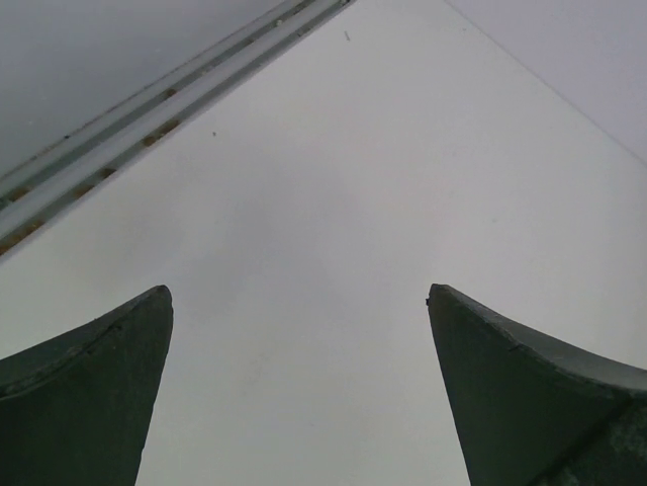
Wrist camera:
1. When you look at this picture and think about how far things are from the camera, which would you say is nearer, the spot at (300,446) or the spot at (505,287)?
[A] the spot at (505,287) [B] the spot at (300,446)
B
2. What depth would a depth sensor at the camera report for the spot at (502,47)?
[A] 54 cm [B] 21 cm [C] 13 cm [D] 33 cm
A
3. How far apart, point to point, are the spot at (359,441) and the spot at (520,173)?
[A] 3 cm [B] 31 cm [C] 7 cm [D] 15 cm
B
